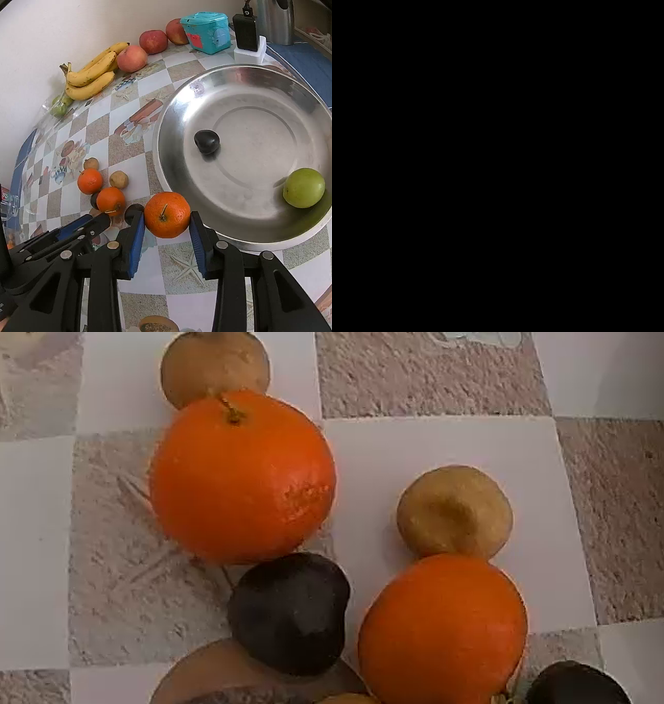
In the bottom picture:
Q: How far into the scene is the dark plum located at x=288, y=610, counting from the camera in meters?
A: 0.134
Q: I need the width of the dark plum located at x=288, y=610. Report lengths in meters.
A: 0.026
